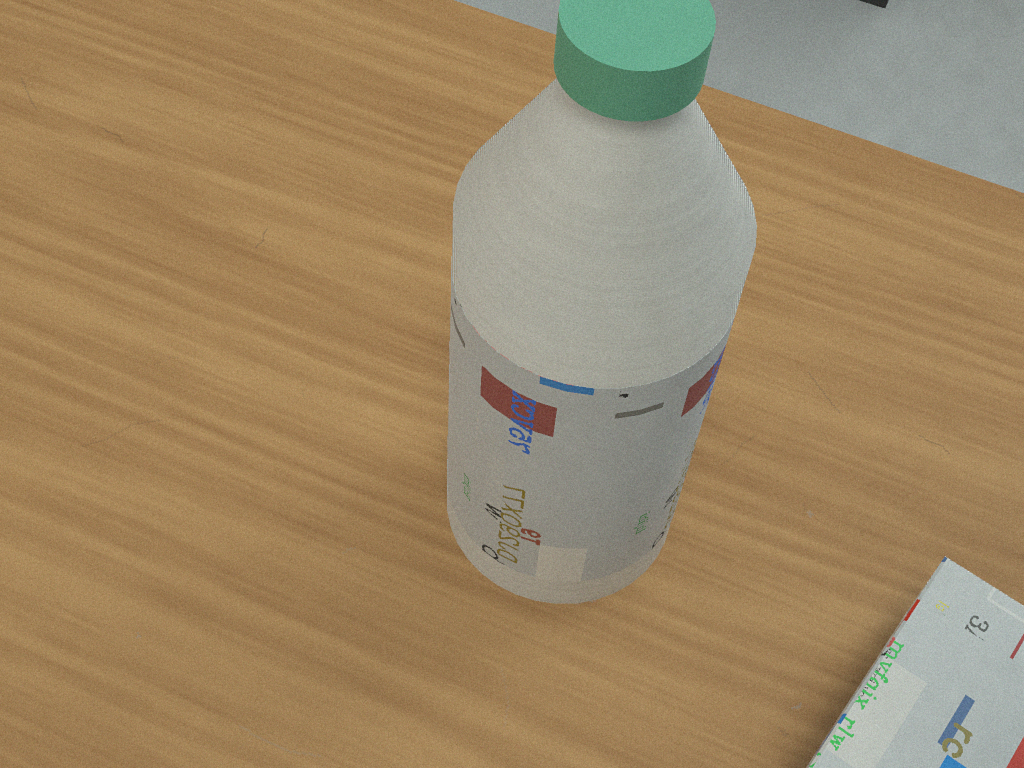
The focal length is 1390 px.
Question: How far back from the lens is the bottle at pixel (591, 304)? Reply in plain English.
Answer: 28.9 centimeters.

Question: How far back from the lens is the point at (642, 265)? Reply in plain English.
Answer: 28.6 centimeters.

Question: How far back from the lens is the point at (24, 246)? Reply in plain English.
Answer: 46.6 centimeters.

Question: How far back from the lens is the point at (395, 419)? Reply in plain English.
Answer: 43.5 centimeters.

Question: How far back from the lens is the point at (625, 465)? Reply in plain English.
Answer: 33.9 centimeters.

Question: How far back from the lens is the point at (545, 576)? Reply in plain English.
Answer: 38.9 centimeters.

